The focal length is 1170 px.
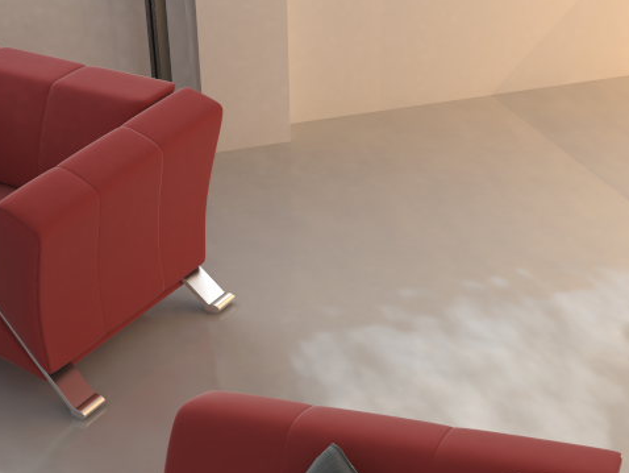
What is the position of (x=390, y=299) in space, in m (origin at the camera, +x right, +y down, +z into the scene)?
(0.27, 0.23, 4.14)

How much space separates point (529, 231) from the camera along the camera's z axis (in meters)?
4.59

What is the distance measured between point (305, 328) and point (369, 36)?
2.00 m

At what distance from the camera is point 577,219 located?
4672mm

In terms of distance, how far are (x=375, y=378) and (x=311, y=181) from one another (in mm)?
1494

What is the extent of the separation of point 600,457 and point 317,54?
3.53 meters

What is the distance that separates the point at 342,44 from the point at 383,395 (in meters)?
2.33

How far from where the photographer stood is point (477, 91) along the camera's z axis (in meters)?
5.84

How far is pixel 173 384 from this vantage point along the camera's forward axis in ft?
12.1

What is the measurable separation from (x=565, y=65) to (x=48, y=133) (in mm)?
2950

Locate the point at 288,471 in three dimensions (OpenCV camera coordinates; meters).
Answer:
(-0.05, 0.47, 2.33)

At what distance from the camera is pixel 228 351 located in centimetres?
386

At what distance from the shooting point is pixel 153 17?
494cm

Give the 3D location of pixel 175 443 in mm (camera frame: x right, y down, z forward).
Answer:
(-291, 433, 2421)

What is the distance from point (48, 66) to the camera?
4.13 meters

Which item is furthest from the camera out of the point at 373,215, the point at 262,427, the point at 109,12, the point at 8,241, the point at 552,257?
the point at 109,12

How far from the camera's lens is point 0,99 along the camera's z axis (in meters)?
4.11

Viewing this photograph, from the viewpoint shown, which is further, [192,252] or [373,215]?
[373,215]

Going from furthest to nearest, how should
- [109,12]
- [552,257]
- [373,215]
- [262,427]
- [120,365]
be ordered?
1. [109,12]
2. [373,215]
3. [552,257]
4. [120,365]
5. [262,427]

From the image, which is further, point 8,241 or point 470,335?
point 470,335

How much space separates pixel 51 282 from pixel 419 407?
1.17m

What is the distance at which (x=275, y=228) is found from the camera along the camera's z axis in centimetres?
463

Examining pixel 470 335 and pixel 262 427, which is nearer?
pixel 262 427
